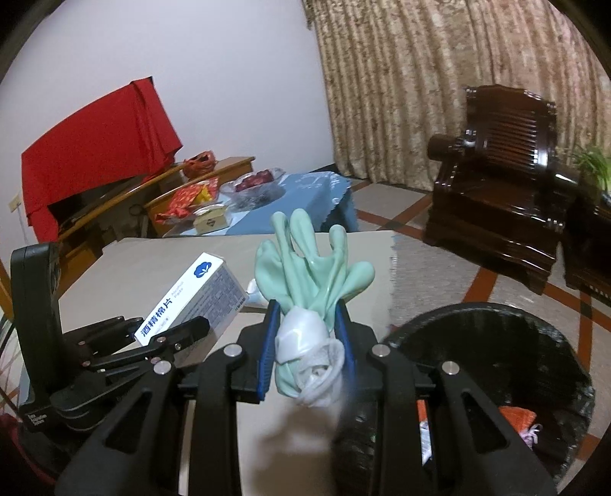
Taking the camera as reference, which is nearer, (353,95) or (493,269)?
(493,269)

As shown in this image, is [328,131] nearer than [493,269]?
No

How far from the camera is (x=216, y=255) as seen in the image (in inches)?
23.47

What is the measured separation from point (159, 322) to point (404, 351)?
0.273m

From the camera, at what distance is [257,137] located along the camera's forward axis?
1.895m

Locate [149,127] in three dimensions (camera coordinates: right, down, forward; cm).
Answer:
(-95.5, -74.8, 103.7)

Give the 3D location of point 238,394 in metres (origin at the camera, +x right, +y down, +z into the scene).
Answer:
(-0.022, 0.046, 0.063)

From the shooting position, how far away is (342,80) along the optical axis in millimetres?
1914

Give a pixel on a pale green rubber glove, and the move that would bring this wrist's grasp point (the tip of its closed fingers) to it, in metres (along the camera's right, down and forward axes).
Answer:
[309, 279], offset (0.000, -0.020, 0.006)

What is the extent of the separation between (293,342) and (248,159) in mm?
1613

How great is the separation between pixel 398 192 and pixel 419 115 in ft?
2.416

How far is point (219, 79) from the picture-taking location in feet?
4.769

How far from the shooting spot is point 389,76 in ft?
5.077

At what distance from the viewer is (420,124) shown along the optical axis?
1624 mm

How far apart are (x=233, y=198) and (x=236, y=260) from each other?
33.8 centimetres

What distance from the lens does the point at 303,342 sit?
99 millimetres

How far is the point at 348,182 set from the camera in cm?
104.2

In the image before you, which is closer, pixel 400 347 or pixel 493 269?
pixel 400 347
